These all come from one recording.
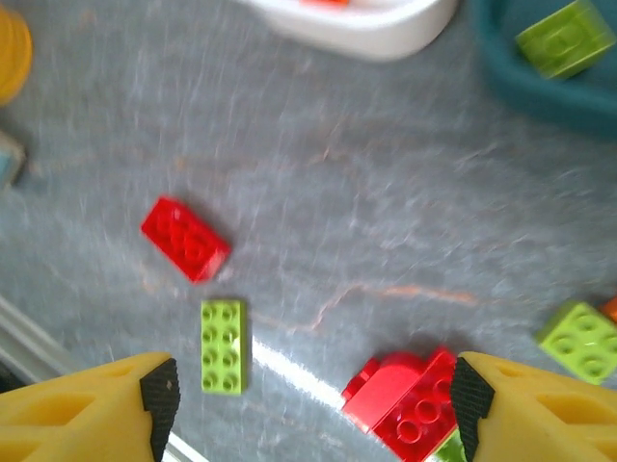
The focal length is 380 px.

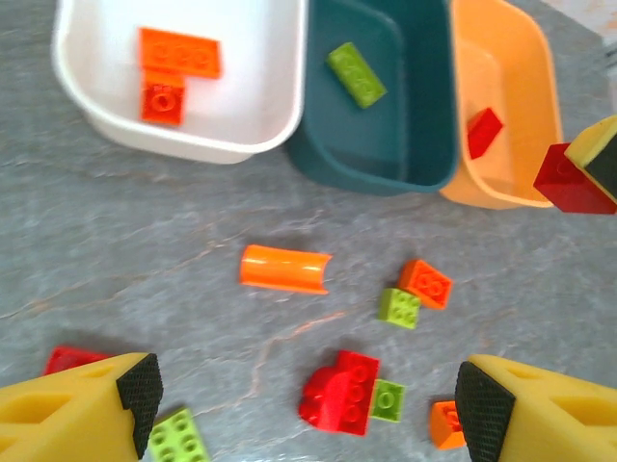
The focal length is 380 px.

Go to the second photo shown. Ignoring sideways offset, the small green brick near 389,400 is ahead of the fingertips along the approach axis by 17 centimetres.
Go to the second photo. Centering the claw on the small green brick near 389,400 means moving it 7 centimetres right and 21 centimetres down.
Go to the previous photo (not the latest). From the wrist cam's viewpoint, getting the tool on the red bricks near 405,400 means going down.
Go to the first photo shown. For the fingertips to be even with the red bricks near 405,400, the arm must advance 8 centimetres.
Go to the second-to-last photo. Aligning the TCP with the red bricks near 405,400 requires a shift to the right.
